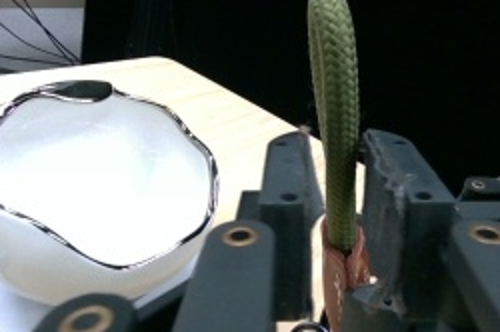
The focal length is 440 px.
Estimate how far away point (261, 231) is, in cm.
7.1
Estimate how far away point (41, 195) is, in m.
0.256
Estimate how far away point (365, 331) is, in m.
0.120
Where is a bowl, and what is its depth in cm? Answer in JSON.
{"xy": [91, 185], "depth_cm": 29.0}
